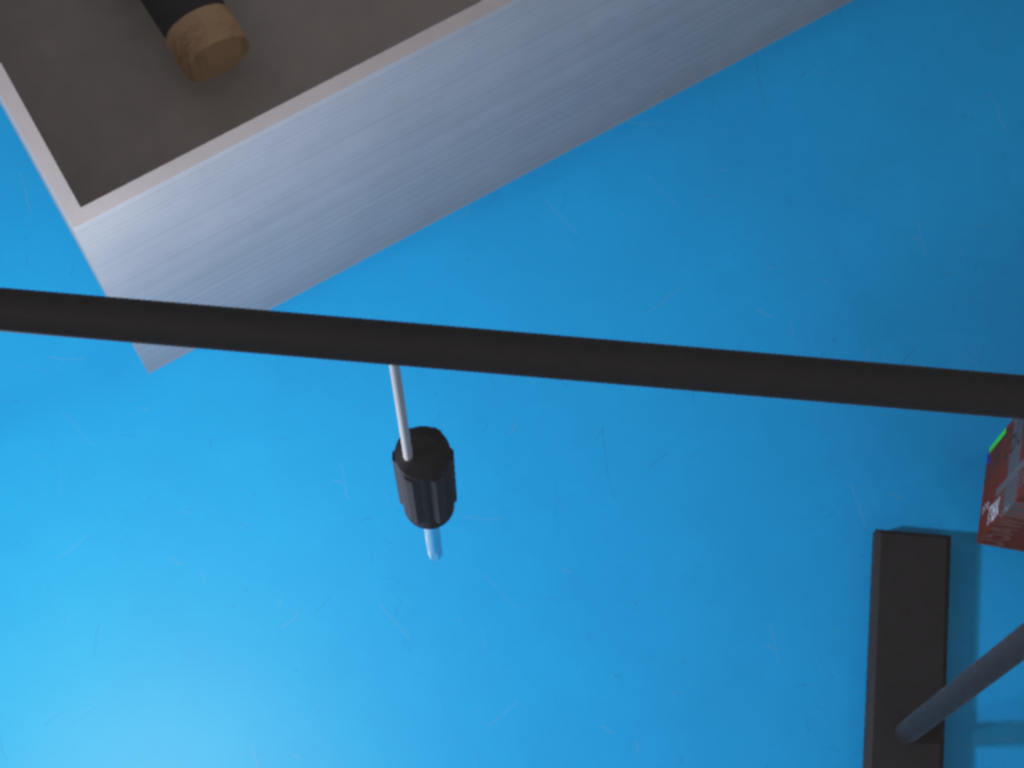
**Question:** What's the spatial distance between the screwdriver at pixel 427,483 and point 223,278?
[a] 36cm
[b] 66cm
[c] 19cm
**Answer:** a

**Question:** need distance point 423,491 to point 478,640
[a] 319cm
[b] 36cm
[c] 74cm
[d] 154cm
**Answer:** b

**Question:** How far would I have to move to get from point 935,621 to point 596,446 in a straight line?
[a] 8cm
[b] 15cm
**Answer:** b

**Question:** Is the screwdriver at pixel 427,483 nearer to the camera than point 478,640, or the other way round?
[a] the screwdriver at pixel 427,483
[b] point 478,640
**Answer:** a

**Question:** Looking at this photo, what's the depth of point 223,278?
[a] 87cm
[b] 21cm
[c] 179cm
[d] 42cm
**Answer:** a

